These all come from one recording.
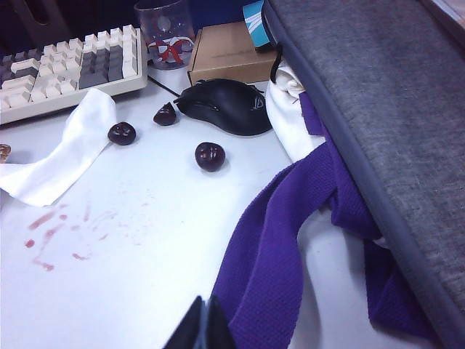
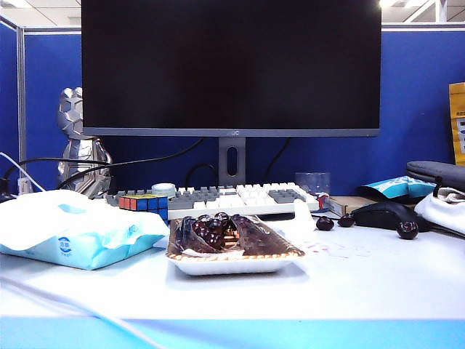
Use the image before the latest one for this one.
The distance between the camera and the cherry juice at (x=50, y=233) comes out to 0.288 m.
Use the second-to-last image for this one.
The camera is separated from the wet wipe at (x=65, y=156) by 0.356 m.
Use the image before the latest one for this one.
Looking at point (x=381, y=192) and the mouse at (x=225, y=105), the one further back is the mouse at (x=225, y=105).
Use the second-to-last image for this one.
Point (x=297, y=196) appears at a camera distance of 0.231 m.
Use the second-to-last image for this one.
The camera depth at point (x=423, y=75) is 0.229 m.
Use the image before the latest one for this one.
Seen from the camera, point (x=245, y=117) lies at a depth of 0.347 m.
